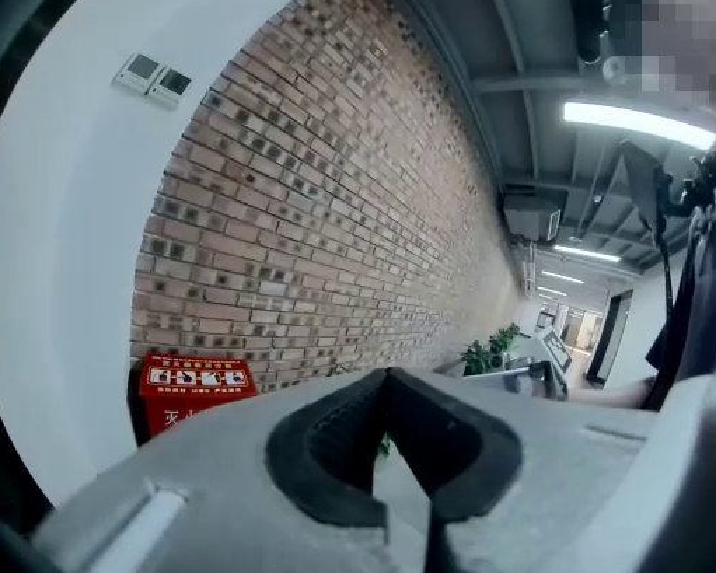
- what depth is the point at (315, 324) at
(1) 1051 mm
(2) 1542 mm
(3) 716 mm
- (1) 1051 mm
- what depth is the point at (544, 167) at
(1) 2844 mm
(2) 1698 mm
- (2) 1698 mm
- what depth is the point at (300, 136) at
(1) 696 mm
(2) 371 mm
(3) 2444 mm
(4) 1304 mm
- (1) 696 mm
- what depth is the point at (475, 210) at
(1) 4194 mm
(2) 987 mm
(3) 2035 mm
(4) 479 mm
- (3) 2035 mm
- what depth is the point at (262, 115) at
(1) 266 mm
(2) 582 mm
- (2) 582 mm
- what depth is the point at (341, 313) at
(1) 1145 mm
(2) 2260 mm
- (1) 1145 mm
